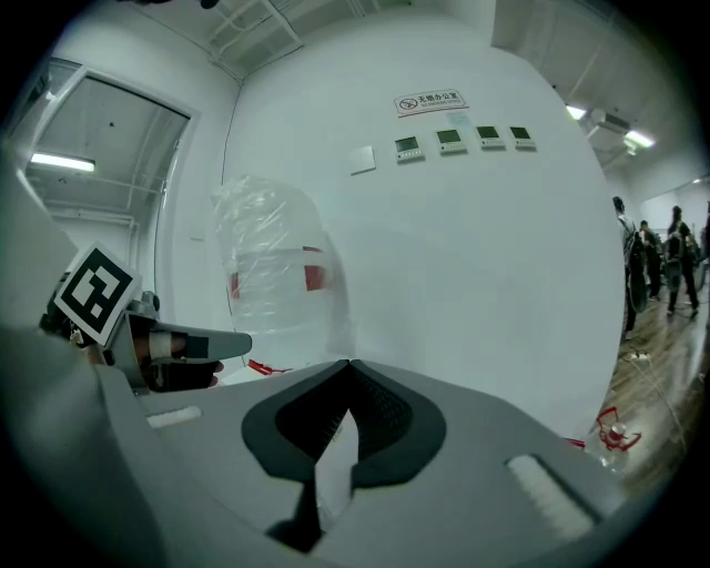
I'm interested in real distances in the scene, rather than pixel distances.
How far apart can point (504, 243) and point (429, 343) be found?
33.1cm

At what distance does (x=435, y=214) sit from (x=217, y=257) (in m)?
0.950

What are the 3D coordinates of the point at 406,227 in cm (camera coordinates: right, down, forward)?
(13.9, -14.4, 43.2)

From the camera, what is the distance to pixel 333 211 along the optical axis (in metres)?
0.503

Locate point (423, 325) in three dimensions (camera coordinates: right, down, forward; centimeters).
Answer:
(18.3, 12.0, 42.6)

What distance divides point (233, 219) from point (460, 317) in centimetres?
58.7

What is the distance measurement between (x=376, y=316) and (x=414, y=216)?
0.296 meters

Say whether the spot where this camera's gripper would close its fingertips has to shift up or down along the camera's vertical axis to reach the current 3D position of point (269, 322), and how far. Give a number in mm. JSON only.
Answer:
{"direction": "down", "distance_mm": 30}

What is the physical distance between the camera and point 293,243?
330mm

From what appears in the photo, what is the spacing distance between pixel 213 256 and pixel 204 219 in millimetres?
287

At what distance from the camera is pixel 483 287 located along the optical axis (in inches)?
14.53

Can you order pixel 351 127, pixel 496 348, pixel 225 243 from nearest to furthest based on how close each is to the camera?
pixel 225 243 < pixel 496 348 < pixel 351 127

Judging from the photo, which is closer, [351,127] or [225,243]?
[225,243]

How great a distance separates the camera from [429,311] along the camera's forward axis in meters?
0.419

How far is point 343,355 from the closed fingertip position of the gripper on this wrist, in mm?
439

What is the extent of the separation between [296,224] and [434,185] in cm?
37.5

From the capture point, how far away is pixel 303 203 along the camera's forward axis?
0.358 meters

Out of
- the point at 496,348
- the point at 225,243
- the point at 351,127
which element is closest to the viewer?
the point at 225,243

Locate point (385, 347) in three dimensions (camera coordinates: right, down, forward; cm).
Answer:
(8.8, 19.4, 46.3)

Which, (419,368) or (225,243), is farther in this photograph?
(419,368)

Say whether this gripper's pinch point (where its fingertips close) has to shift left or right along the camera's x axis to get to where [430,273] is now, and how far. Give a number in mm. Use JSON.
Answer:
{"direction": "right", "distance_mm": 205}

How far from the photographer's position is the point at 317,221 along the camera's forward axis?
0.400 metres

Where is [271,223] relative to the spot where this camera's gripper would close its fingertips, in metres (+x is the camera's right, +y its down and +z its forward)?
(-0.162, -0.169, 0.201)

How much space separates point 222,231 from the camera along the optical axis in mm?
306

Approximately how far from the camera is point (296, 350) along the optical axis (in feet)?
1.118

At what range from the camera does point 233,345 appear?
5.38 inches

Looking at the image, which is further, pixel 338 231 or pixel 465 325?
pixel 338 231
